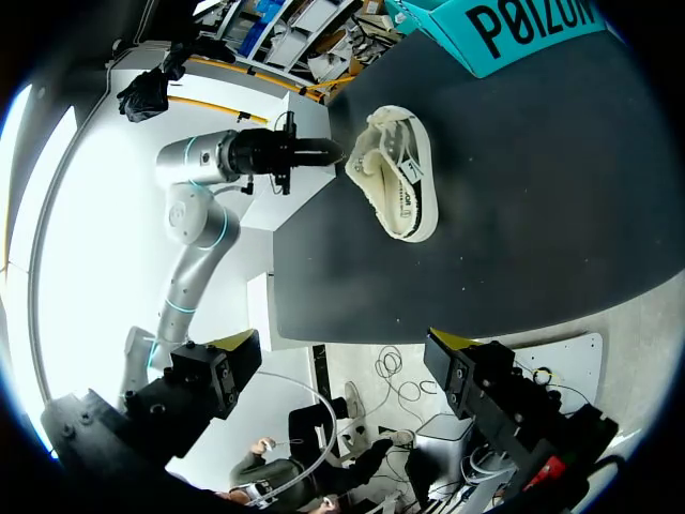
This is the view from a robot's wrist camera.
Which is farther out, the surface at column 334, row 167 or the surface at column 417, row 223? surface at column 334, row 167
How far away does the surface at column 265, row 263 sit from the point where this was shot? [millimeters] 1632
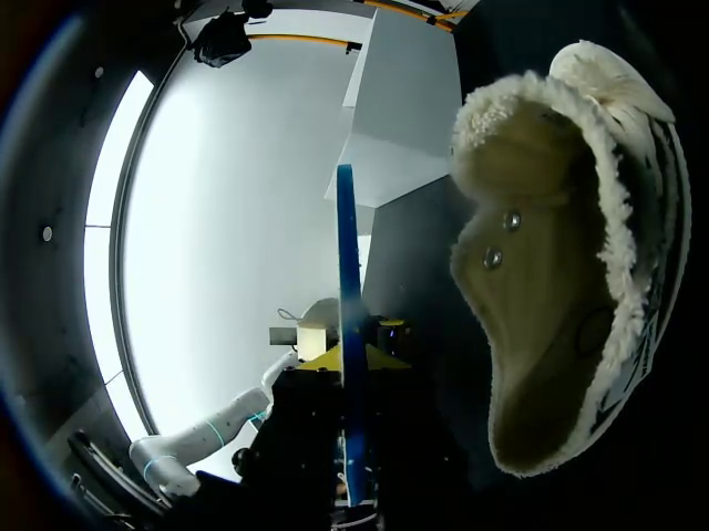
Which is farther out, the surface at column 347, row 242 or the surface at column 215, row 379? surface at column 215, row 379
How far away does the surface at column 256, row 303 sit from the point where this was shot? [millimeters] 1406
